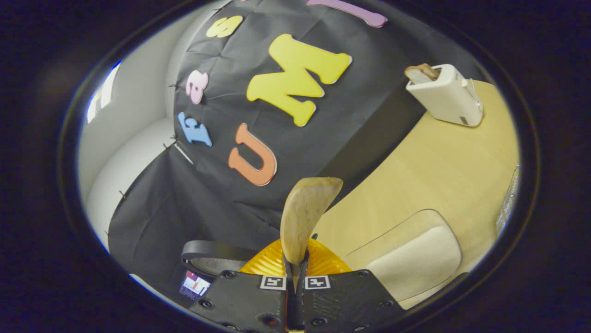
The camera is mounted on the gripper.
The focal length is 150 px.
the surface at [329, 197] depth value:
0.095 m.
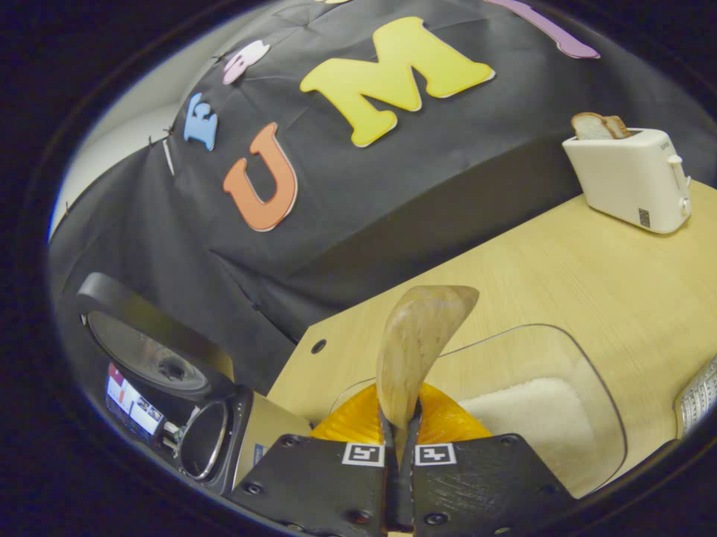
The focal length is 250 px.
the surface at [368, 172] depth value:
0.520 m.
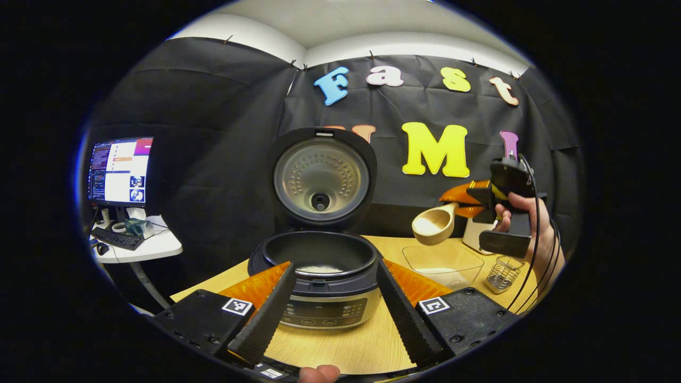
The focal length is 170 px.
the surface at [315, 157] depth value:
0.299 m.
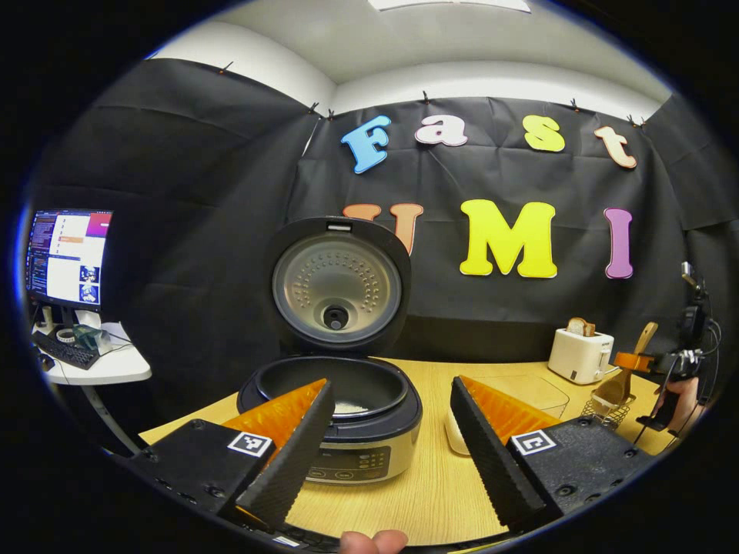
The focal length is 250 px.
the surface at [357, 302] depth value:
0.359 m.
